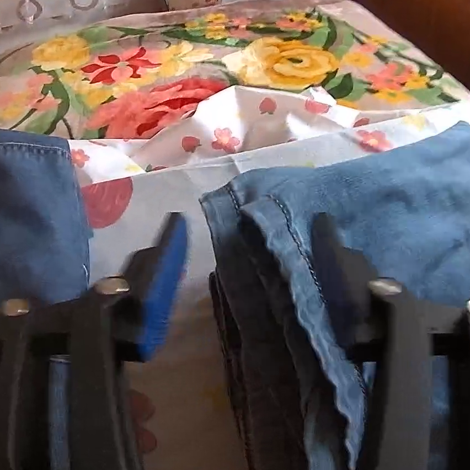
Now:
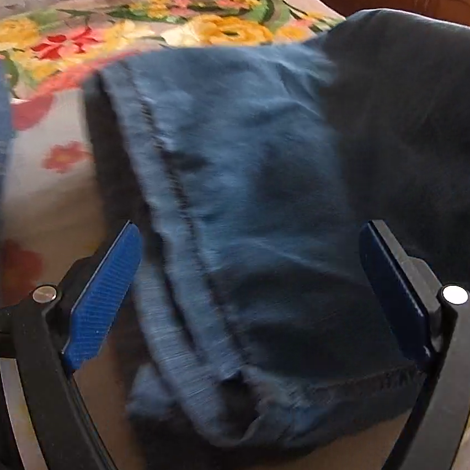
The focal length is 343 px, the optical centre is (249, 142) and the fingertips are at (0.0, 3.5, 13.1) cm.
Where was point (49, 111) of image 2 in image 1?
[128, 203]
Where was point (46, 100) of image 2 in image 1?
[123, 185]
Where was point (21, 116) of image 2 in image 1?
[96, 209]
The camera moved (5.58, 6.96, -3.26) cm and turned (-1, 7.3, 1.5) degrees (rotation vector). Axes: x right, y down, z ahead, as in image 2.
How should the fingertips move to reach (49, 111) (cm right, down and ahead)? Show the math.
In image 1: (128, 203)
Lens distortion: too large to triangulate
Estimated depth ≈ 25.5 cm
Right of the camera ≈ -17.0 cm
Down from the camera ≈ -2.6 cm
From the fingertips = (right, down, depth) - fingertips = (-17.0, -2.6, 25.5) - (0.0, 3.5, 13.1) = (-17.0, -6.1, 12.4) cm
Would the fingertips close on that exact spot? no
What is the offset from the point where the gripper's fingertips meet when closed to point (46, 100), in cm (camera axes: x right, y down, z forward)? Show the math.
In image 1: (123, 185)
Lens distortion: too large to triangulate
Estimated depth ≈ 26.6 cm
Right of the camera ≈ -18.1 cm
Down from the camera ≈ -3.8 cm
From the fingertips = (right, down, depth) - fingertips = (-18.1, -3.8, 26.6) - (0.0, 3.5, 13.1) = (-18.1, -7.3, 13.5) cm
Would the fingertips close on that exact spot? no
